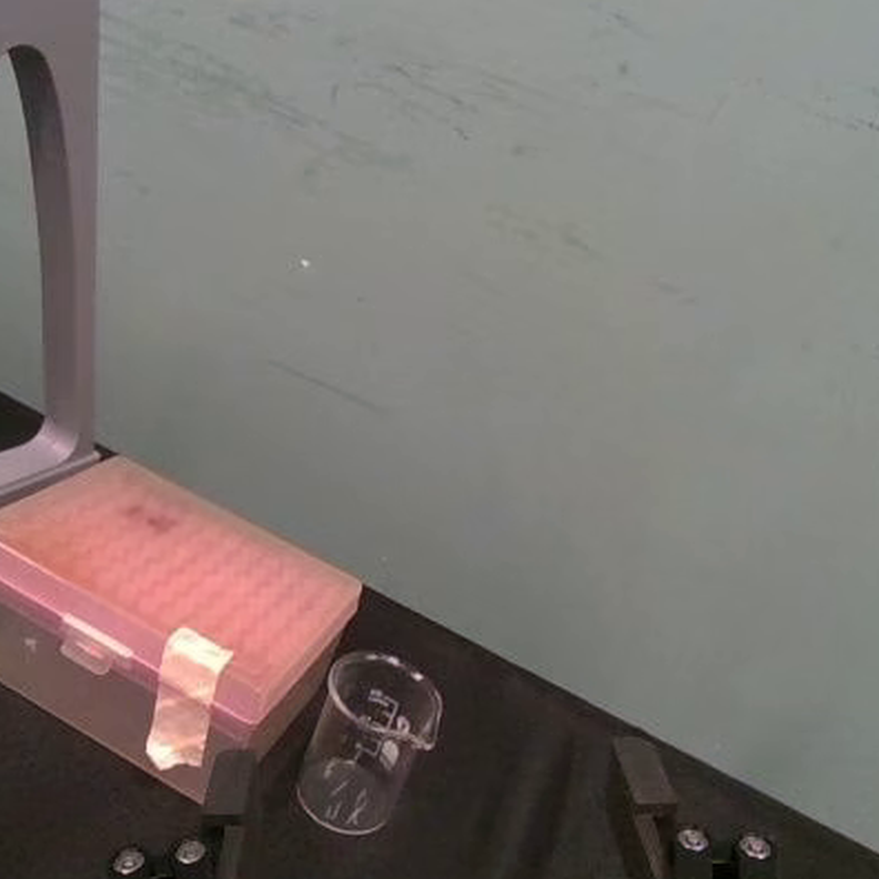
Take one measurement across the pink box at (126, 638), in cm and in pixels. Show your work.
Actual size ≈ 9.4 cm
Endpoints: (78, 730), (200, 500)
Size in the image = √((200 - 78)² + (730 - 500)²) = 260 px
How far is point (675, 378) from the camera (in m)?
0.614
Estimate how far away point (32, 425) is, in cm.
45.5
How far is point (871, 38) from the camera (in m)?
0.519
